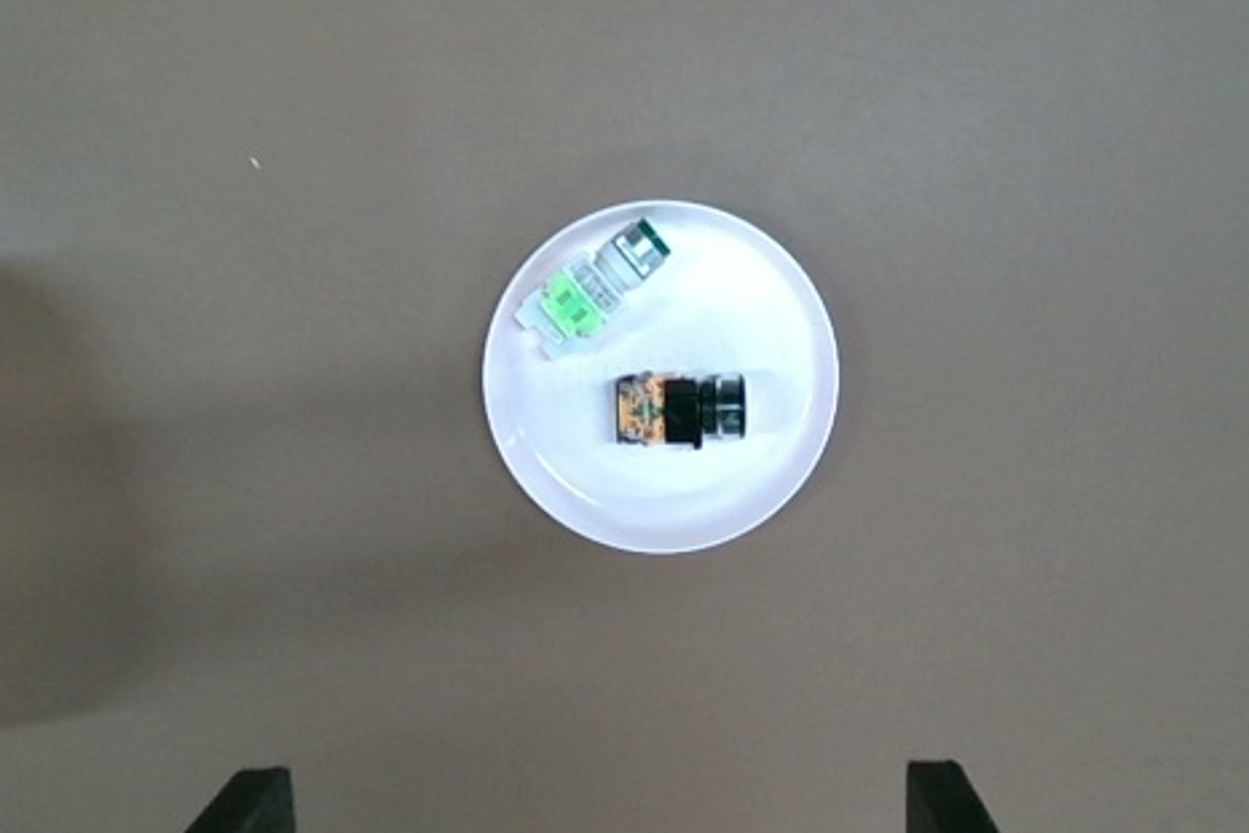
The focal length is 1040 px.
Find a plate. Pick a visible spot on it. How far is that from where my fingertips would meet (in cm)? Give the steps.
Where the fingertips would meet: pixel (599, 783), depth ≈ 16.4 cm
Plate: pixel (730, 306), depth ≈ 55.0 cm
Ahead = object depth - fingertip depth = 55.0 - 16.4 = 38.6 cm
Right of the fingertips ≈ 4.4 cm
Down from the fingertips ≈ -11.2 cm
Total distance = sqrt(ahead^2 + right^2 + down^2) = sqrt(38.6^2 + 4.4^2 + (-11.2)^2) = 40.4 cm
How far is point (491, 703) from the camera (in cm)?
58.3
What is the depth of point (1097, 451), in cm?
56.4
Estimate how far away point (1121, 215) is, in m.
0.544
